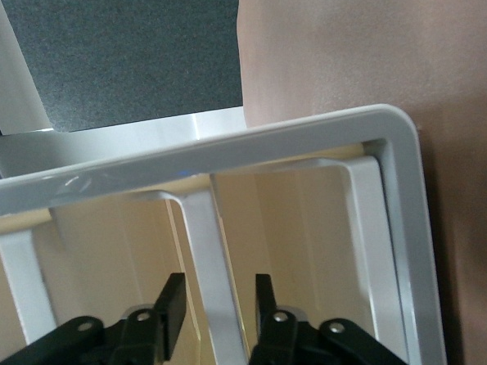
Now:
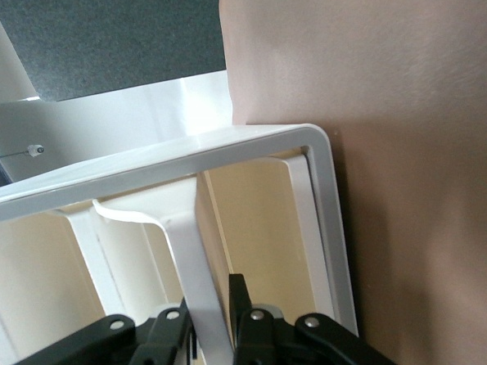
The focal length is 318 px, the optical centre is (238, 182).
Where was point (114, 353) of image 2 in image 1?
on the gripper
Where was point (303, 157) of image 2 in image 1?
[371, 158]
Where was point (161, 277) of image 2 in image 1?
hidden
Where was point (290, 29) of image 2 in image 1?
[338, 1]
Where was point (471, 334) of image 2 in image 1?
out of view
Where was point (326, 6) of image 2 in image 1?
out of view
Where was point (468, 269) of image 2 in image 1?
out of view
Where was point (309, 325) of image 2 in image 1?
on the gripper
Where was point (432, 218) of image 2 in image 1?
out of view
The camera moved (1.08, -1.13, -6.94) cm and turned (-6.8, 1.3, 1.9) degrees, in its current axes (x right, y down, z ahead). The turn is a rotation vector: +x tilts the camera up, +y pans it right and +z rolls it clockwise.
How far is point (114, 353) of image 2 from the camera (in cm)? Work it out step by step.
Same point in image 1: it moves with the camera, so can't triangulate
Depth by eye ≈ 10.5 cm
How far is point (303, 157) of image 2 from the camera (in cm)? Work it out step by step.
Same point in image 1: (371, 158)
Lens distortion: small
With the camera's turn undone = (371, 158) rotated by (6.8, -1.3, -1.9) degrees = (363, 116)
Disparity in x = 363 - 303 = 60 px
Pixels from centre = 363 - 238 = 125 px
Depth = (focal length × move right - pixels from centre × move ahead) / disparity = (318 × 1.08 - 125 × (-6.94)) / 60 = (343.44 - (-867.5)) / 60 = 1210.94 / 60 = 20.2 cm
